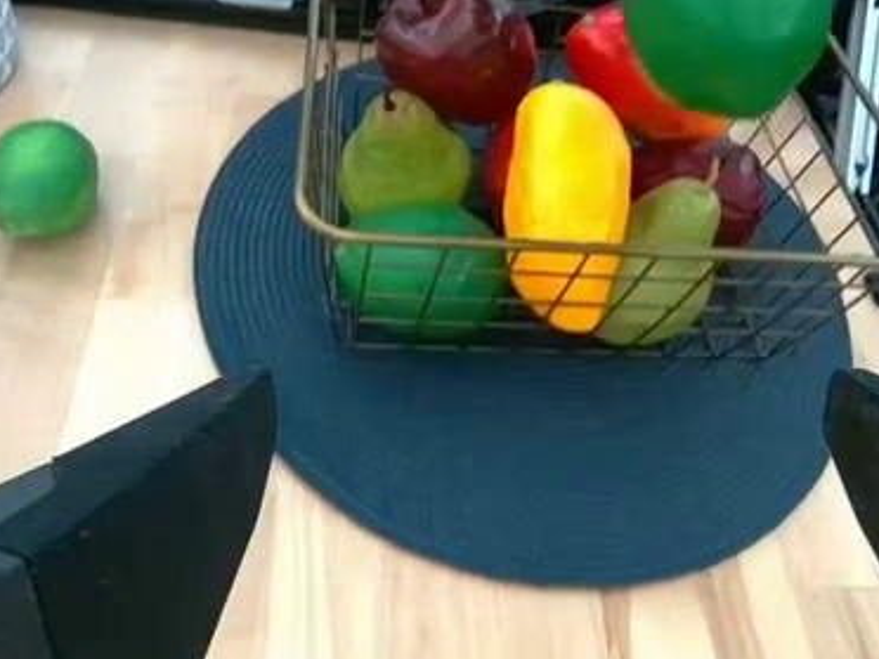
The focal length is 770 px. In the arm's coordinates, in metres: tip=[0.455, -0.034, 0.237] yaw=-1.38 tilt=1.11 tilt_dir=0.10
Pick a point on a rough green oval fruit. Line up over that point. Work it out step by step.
Rough green oval fruit: pixel (726, 1)
Where the gripper would land: below the picture
Offset right in the picture ≈ 0.065 m
Offset up in the picture ≈ 0.153 m
Picture right, in the arm's axes = (cos(yaw), sin(yaw)) = (cos(-1.38), sin(-1.38)) = (0.190, -0.982)
Picture up, in the arm's axes = (-sin(yaw), cos(yaw)) = (0.982, 0.190)
Move = offset right × picture right + offset up × picture up = 0.065 × (0.190, -0.982) + 0.153 × (0.982, 0.190) = (0.163, -0.035) m
Target = tip + move = (0.455, -0.034) + (0.163, -0.035) = (0.618, -0.069) m
Distance to move = √(0.163² + (-0.035)²) = 0.167 m
Already lined up (within 0.02 m)? 0.167 ≥ 0.02, so no
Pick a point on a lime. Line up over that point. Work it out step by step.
Lime: pixel (43, 164)
Where the gripper would land: below the picture
Offset right in the picture ≈ -0.190 m
Offset up in the picture ≈ 0.226 m
Picture right, in the arm's axes = (cos(yaw), sin(yaw)) = (cos(-1.38), sin(-1.38)) = (0.190, -0.982)
Picture up, in the arm's axes = (-sin(yaw), cos(yaw)) = (0.982, 0.190)
Move = offset right × picture right + offset up × picture up = -0.190 × (0.190, -0.982) + 0.226 × (0.982, 0.190) = (0.186, 0.230) m
Target = tip + move = (0.455, -0.034) + (0.186, 0.230) = (0.641, 0.196) m
Distance to move = √(0.186² + 0.230²) = 0.296 m
Already lined up (within 0.02 m)? 0.296 ≥ 0.02, so no
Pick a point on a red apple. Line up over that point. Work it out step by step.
Red apple: pixel (721, 164)
Where the gripper would land: below the picture
Offset right in the picture ≈ 0.149 m
Offset up in the picture ≈ 0.267 m
Picture right, in the arm's axes = (cos(yaw), sin(yaw)) = (cos(-1.38), sin(-1.38)) = (0.190, -0.982)
Picture up, in the arm's axes = (-sin(yaw), cos(yaw)) = (0.982, 0.190)
Move = offset right × picture right + offset up × picture up = 0.149 × (0.190, -0.982) + 0.267 × (0.982, 0.190) = (0.291, -0.096) m
Target = tip + move = (0.455, -0.034) + (0.291, -0.096) = (0.746, -0.130) m
Distance to move = √(0.291² + (-0.096)²) = 0.306 m
Already lined up (within 0.02 m)? 0.306 ≥ 0.02, so no
